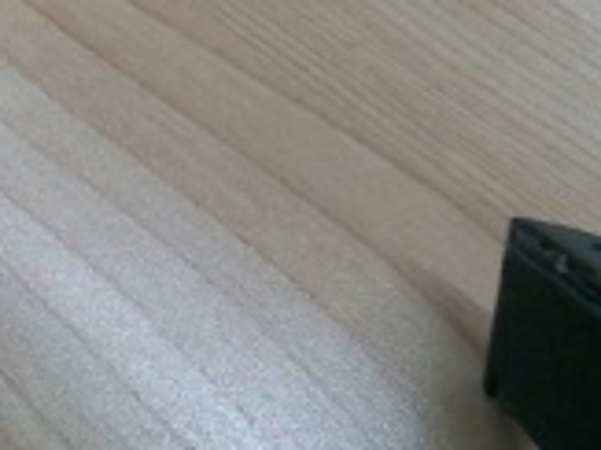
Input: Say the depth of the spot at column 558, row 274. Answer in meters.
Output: approx. 0.086 meters
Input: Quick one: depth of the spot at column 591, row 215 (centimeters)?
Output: approx. 12.6 centimeters
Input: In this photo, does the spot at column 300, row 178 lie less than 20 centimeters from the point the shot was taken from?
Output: yep
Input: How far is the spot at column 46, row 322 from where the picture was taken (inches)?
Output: approx. 4.0 inches
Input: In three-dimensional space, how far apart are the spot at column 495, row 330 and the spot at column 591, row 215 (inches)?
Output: approx. 1.1 inches
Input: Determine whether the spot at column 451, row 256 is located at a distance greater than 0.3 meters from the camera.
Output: nope
